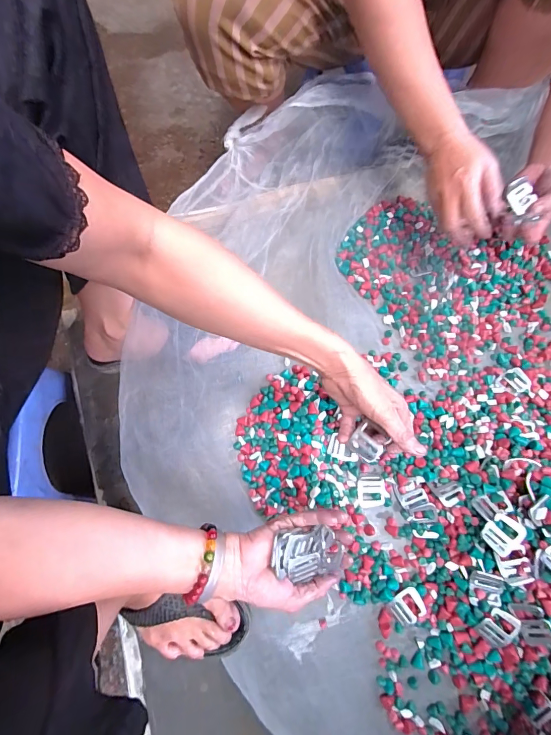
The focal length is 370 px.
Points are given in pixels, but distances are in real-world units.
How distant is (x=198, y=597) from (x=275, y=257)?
470 mm

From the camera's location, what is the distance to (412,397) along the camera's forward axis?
21.75 inches

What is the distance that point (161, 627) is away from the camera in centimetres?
44.4

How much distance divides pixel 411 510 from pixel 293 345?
0.308 meters

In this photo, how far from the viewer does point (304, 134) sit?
1.951 ft

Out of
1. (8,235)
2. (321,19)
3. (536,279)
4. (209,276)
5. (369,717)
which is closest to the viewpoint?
(8,235)

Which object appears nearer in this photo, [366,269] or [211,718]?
[211,718]

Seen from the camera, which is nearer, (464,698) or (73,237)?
(73,237)

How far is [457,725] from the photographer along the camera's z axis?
1.451 ft

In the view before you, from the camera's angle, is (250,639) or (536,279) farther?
(536,279)

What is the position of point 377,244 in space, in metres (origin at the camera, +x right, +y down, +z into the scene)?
(0.170, -0.204, 0.618)

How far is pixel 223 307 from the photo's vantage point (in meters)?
0.317

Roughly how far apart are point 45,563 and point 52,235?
23.0cm

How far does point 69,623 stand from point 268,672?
0.277m

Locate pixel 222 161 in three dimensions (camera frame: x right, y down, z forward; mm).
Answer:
(-79, -307, 554)

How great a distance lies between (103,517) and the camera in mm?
310

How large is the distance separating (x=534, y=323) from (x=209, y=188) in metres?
0.544

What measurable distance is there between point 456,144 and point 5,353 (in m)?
0.555

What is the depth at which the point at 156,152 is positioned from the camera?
835mm

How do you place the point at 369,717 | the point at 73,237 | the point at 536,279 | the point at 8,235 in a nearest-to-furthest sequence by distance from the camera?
the point at 8,235, the point at 73,237, the point at 369,717, the point at 536,279

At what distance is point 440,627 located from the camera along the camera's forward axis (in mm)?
467

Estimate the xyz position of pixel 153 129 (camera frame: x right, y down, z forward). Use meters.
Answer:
(-0.282, -0.552, 0.861)

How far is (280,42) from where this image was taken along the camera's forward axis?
477 millimetres
